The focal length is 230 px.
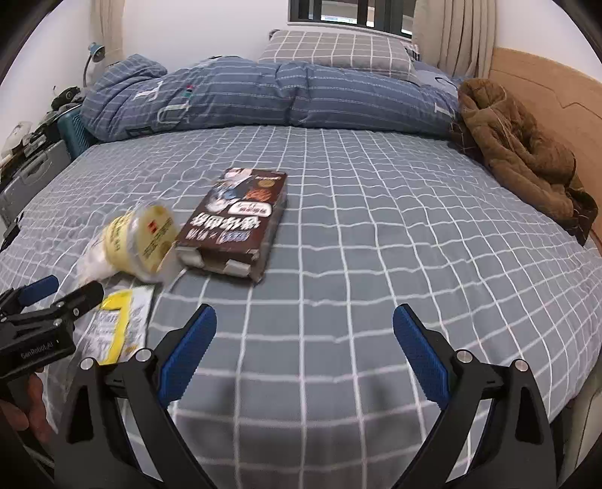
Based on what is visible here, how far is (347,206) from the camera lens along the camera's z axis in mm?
329

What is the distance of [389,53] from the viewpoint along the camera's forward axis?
0.612 m

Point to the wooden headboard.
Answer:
[557, 94]

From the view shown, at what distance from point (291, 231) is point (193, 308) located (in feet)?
0.477

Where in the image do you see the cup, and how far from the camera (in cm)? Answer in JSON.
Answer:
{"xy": [141, 241], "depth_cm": 18.0}

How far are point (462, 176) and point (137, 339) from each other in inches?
27.29

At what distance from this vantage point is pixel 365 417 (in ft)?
0.443

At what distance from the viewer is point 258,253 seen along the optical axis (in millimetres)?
200

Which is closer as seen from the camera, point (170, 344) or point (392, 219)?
point (170, 344)

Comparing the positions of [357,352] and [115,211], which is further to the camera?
[115,211]

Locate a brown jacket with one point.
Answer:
[519,151]

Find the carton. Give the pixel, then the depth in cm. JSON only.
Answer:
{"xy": [237, 218], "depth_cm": 22.4}

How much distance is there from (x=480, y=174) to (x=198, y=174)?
0.730m

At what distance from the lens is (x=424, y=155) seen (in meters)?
0.561

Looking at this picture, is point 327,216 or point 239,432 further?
point 327,216

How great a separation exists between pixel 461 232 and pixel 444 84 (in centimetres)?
80.7

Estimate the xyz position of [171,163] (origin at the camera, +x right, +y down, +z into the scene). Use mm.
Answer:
(-322, -196, 461)

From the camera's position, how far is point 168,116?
2.040 feet

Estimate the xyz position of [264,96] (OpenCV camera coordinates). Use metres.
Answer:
(-0.127, -0.450, 0.592)

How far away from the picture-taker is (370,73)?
0.617 metres

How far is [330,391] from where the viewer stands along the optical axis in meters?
0.151

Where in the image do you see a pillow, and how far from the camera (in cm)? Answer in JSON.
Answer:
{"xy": [339, 49], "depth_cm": 65.2}

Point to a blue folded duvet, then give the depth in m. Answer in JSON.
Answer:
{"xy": [263, 94], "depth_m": 0.588}
